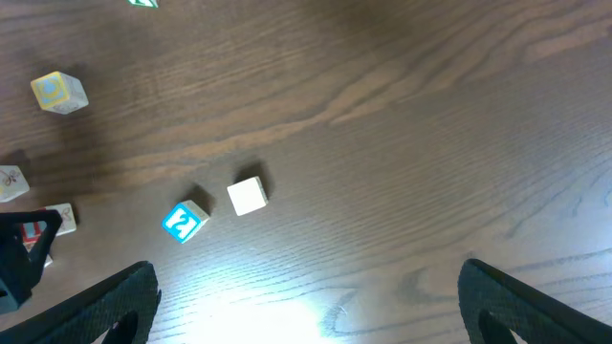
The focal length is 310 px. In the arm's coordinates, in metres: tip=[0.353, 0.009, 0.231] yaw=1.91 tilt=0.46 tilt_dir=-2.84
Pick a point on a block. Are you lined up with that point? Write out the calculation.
Block: pixel (58, 90)
Going straight down, the gripper lands at: (300, 209)
Gap right in the picture ≈ -0.237 m
Gap up in the picture ≈ 0.118 m
Picture right, in the arm's axes = (cos(yaw), sin(yaw)) = (cos(1.91), sin(1.91)) = (-0.333, 0.943)
Picture up, in the arm's axes = (-sin(yaw), cos(yaw)) = (-0.943, -0.333)
Move = gap right * picture right + gap up * picture up = -0.237 * (-0.333, 0.943) + 0.118 * (-0.943, -0.333) = (-0.032, -0.263) m
New position = tip + move = (0.353, 0.009) + (-0.032, -0.263) = (0.321, -0.254) m
Distance to move = sqrt((-0.032)^2 + (-0.263)^2) = 0.265 m
Lined up (within 0.02 m)? 0.265 >= 0.02, so no
